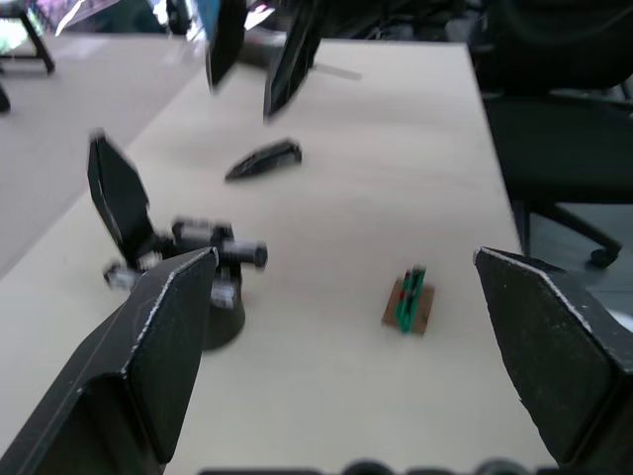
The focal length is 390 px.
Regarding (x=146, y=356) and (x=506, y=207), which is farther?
(x=506, y=207)

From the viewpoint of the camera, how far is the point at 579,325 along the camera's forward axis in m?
0.065

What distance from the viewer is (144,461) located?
2.61 inches

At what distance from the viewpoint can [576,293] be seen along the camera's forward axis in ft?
0.231

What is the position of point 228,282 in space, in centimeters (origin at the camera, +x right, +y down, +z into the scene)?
(-4.9, 2.7, 22.0)

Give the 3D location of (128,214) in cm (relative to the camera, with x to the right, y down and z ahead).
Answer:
(-10.2, -1.1, 21.0)

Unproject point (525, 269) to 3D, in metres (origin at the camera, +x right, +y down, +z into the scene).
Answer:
(0.043, 0.007, 0.080)

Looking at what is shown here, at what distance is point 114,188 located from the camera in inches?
7.81

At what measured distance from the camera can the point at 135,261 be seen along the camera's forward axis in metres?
0.228

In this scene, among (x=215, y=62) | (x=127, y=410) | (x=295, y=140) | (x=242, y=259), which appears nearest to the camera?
(x=127, y=410)

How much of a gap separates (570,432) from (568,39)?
1156mm

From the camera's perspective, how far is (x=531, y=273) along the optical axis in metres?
0.077

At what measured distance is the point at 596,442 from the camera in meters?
0.062

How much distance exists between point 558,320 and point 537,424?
2.2 centimetres

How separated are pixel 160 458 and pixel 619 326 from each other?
0.082 metres

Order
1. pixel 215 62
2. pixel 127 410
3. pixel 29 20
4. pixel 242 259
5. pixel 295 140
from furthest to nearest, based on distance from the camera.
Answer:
pixel 29 20, pixel 295 140, pixel 215 62, pixel 242 259, pixel 127 410

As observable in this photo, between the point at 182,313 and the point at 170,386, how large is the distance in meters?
0.014

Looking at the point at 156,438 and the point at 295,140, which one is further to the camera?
the point at 295,140

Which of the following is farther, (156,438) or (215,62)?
(215,62)

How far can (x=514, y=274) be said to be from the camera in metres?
0.083

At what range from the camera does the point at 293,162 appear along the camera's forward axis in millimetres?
376

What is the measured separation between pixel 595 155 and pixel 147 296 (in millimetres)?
1083
